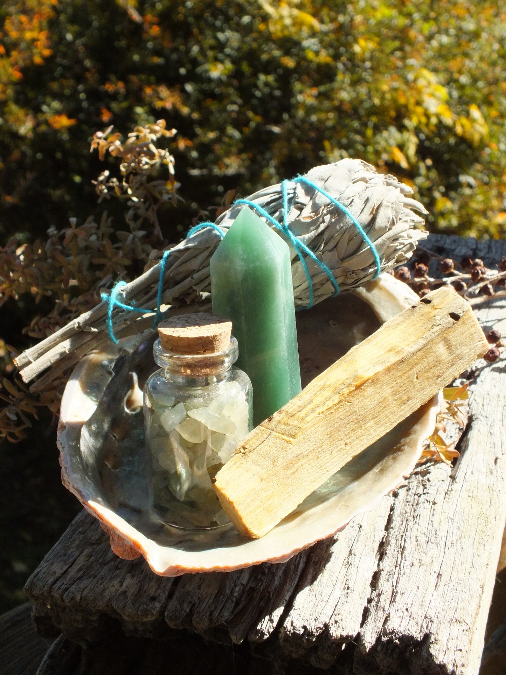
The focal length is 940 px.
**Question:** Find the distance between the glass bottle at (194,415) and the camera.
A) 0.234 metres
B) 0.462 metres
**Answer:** A

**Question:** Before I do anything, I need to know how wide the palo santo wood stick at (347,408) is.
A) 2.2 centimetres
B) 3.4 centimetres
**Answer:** A

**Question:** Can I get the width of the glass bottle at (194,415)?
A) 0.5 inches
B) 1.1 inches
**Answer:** B

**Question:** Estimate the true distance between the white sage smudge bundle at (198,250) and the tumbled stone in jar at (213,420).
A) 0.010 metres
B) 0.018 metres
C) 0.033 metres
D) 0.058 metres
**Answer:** D

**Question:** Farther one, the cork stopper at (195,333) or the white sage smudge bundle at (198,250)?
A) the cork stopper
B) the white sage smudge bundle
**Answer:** B

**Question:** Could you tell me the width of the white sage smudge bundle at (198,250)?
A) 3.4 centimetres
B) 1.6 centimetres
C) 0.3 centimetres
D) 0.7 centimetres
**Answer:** A

